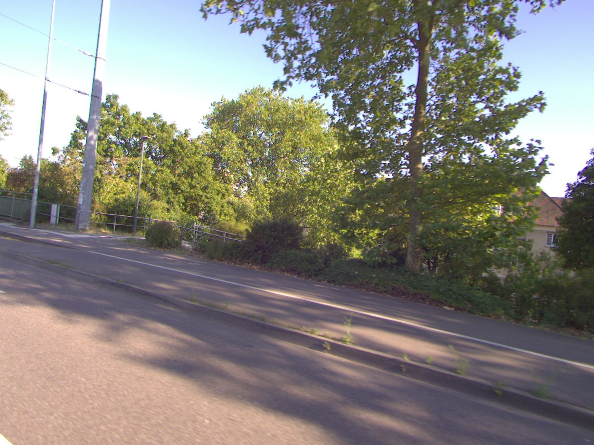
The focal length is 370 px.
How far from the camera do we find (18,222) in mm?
17196

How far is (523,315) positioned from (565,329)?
1430 millimetres

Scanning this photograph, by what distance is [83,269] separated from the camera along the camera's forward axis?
786cm

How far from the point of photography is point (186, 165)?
29712 millimetres

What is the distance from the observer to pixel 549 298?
7571 mm

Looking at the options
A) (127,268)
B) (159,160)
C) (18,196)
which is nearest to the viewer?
(127,268)

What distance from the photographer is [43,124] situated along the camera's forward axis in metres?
16.5

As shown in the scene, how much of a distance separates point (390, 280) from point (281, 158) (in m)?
35.2

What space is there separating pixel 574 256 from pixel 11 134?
52928 millimetres

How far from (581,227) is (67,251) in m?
34.7

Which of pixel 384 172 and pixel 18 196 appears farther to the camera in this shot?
pixel 18 196

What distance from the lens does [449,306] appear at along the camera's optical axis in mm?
7746

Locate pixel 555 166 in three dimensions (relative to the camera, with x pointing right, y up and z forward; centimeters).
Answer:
(579, 120, 829)

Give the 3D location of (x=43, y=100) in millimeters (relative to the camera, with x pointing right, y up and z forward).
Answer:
(-11307, 5230, 16374)

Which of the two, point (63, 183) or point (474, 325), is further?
point (63, 183)

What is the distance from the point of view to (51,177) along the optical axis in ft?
56.1

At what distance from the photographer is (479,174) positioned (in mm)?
7393

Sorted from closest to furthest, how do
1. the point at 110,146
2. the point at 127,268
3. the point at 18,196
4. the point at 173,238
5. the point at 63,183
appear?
the point at 127,268 → the point at 173,238 → the point at 63,183 → the point at 18,196 → the point at 110,146

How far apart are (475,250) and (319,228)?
973 cm

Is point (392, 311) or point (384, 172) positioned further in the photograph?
point (384, 172)

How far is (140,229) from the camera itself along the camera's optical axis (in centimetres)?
1841

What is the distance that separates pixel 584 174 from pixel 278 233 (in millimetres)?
28152

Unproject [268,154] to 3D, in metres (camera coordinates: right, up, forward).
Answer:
(-2.92, 6.81, 38.06)
